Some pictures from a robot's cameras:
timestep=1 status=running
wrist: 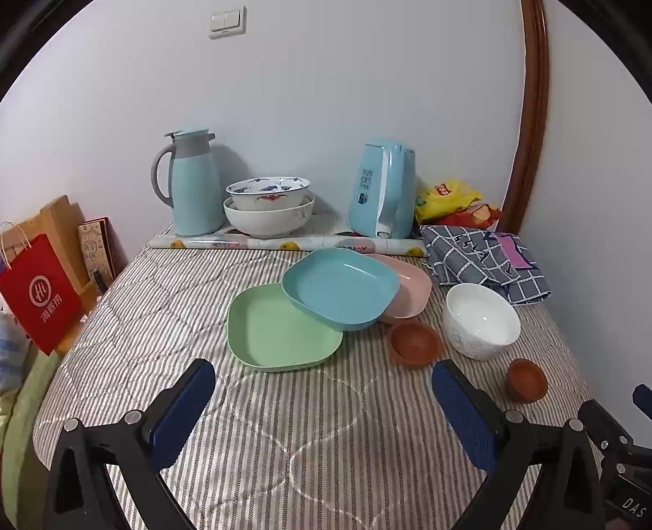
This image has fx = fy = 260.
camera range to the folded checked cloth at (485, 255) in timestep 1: 45.3 centimeters
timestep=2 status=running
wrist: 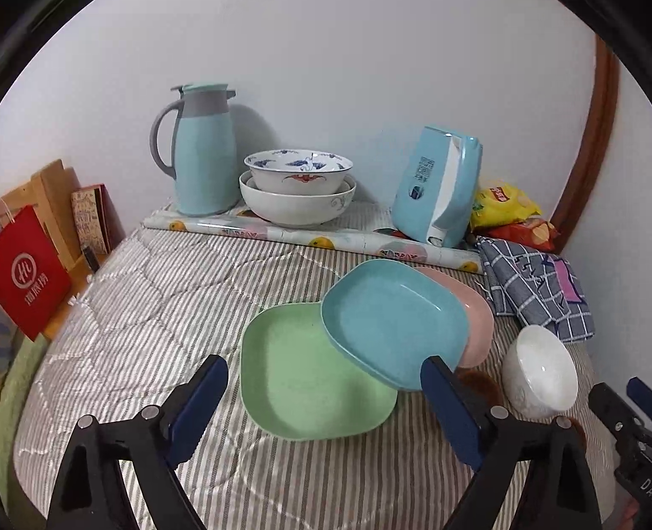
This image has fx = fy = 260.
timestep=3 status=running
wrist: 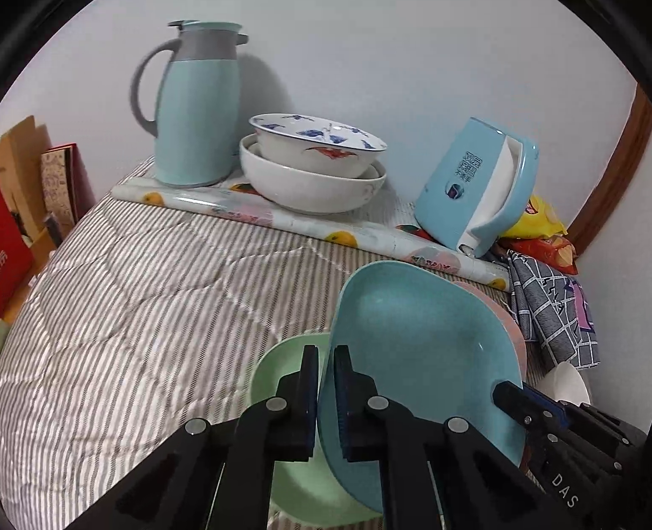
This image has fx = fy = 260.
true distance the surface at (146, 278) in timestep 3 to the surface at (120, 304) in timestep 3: 3.9 centimeters
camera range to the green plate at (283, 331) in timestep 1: 33.3 centimeters
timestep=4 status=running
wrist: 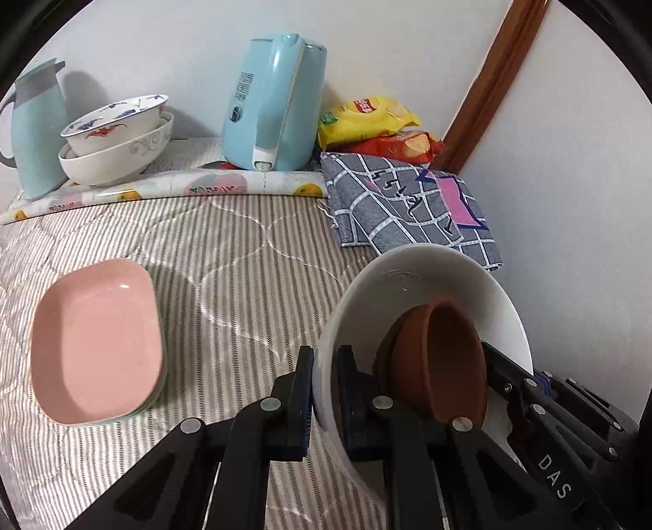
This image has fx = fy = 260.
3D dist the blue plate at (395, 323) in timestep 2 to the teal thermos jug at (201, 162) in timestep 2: 38.5 centimeters
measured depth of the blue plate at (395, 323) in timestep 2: 25.8 centimeters
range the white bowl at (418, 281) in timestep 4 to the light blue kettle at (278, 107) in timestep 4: 22.8 centimeters
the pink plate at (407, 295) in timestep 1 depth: 41.1 centimeters
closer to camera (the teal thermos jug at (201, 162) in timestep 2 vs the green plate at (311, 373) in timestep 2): the green plate
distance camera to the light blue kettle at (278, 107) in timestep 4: 23.6 centimeters
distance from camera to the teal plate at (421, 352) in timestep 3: 16.3 centimeters
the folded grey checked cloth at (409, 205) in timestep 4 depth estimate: 33.9 centimeters
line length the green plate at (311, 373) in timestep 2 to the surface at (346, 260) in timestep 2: 19.0 centimeters
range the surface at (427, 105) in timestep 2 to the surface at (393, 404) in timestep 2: 50.9 centimeters
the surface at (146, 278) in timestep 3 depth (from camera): 21.5 centimeters
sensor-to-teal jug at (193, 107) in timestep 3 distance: 24.9 centimeters
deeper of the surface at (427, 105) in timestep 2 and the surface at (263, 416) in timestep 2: the surface at (427, 105) in timestep 2
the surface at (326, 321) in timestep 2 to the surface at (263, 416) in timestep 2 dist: 10.2 centimeters
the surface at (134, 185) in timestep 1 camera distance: 58.7 centimeters
